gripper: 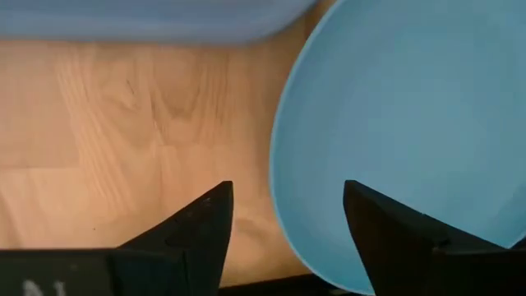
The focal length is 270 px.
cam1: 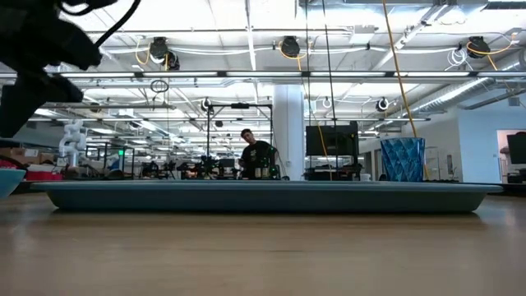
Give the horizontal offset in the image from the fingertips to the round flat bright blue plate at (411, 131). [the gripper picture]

Right 10.0 centimetres.

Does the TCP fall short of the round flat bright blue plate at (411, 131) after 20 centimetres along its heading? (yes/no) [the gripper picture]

No.

